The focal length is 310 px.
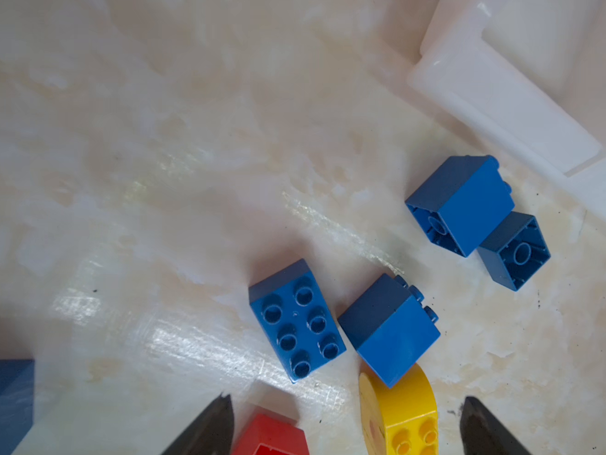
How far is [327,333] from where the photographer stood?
15.4 cm

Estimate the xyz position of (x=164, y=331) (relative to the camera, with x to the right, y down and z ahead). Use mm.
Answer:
(-65, 47, 158)

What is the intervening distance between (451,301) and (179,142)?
6.87 inches

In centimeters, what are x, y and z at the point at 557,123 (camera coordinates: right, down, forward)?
(11.9, -4.6, 12.9)

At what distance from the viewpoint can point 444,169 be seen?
0.162 meters

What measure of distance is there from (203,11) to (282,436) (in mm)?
192

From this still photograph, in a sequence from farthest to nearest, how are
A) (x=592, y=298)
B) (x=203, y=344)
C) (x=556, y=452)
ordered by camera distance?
(x=556, y=452)
(x=592, y=298)
(x=203, y=344)

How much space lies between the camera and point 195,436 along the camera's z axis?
79 millimetres

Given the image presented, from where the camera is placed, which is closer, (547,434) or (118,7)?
(118,7)

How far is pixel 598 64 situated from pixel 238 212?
8.45 inches

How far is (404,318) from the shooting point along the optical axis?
0.481ft

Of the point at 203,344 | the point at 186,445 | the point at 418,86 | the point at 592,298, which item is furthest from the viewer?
the point at 592,298

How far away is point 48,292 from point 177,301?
0.160ft

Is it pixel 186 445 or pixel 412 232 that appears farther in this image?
pixel 412 232

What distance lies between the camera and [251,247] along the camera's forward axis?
15.8cm

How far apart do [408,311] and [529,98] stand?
10.6cm

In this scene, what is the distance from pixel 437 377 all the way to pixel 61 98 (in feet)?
0.785

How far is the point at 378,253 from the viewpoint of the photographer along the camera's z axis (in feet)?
0.563

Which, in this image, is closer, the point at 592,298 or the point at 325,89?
the point at 325,89

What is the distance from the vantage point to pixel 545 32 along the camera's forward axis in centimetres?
16.3

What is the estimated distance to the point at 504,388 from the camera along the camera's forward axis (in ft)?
0.693

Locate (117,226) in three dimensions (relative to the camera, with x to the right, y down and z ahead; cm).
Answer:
(-7.8, 0.0, 14.6)

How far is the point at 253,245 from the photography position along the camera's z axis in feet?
0.519
